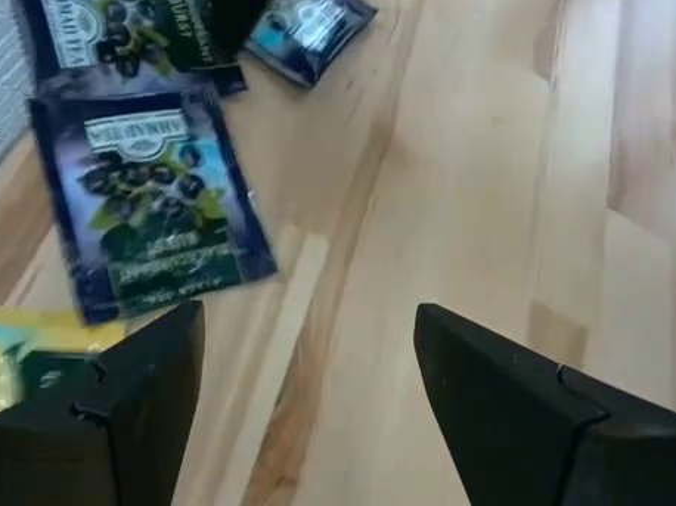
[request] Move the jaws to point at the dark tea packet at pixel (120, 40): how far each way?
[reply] left: 66 mm, up: 66 mm
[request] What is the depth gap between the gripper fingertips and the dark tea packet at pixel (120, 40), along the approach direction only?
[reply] 88 mm
